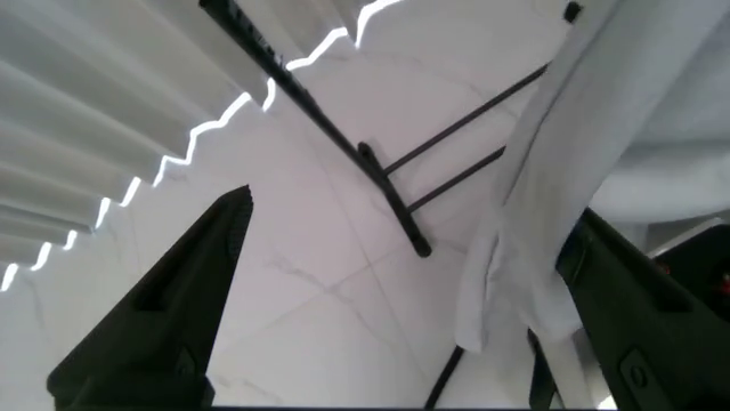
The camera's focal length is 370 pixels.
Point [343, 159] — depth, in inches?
47.1 inches
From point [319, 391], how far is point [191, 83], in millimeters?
1089 millimeters
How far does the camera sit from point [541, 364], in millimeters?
646 millimeters
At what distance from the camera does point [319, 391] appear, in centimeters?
100.4 centimeters
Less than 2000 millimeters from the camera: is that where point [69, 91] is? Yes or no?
yes
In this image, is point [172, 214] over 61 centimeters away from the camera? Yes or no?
yes
